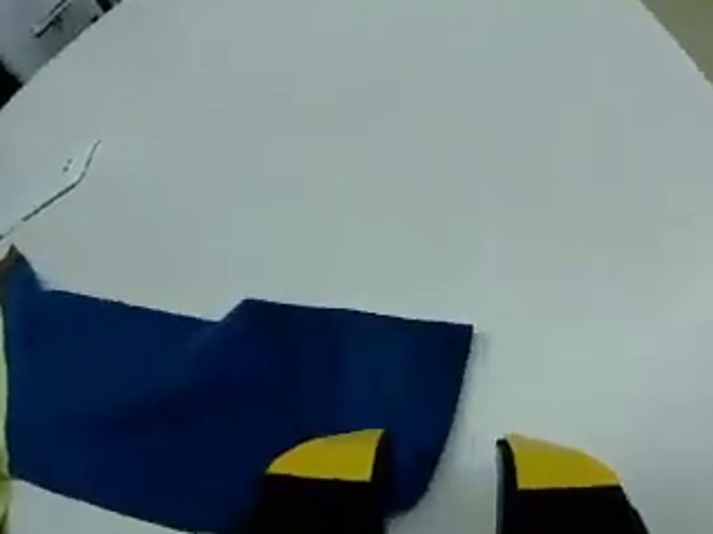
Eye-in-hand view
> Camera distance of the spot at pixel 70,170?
40.0 centimeters
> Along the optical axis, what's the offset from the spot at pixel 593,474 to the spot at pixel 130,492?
10.3 centimeters
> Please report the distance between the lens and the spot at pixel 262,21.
36.1 centimeters
